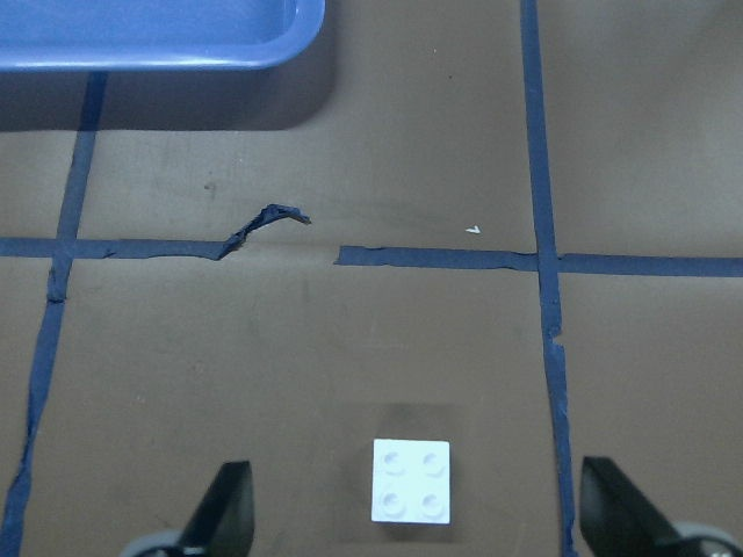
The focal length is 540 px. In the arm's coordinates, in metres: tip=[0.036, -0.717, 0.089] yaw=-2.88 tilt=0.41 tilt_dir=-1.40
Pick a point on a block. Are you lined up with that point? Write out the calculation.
Block: at (411, 469)
Where the gripper would land: (399, 470)
Offset right in the image: about 0.005 m
Offset up in the image: about 0.000 m
Image right, in the arm's axes = (cos(yaw), sin(yaw)) = (cos(-2.88), sin(-2.88)) = (-0.966, -0.259)
Image up, in the arm's axes = (-sin(yaw), cos(yaw)) = (0.259, -0.966)
Move = offset right * image right + offset up * image up = 0.005 * (-0.966, -0.259) + 0.000 * (0.259, -0.966) = (-0.005, -0.001) m
Goal = tip + move = (0.036, -0.717) + (-0.005, -0.001) = (0.031, -0.718) m
Length of the move = sqrt((-0.005)^2 + (-0.001)^2) = 0.005 m
Lined up (within 0.02 m)? 0.005 < 0.02, so yes
